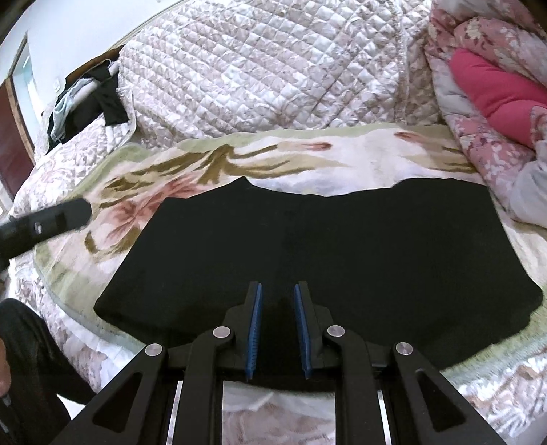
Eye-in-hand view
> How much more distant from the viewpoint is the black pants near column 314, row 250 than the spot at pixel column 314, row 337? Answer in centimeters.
Looks like 11.2 cm.
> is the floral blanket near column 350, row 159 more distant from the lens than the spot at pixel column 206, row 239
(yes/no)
Yes
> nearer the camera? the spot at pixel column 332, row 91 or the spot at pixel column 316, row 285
the spot at pixel column 316, row 285
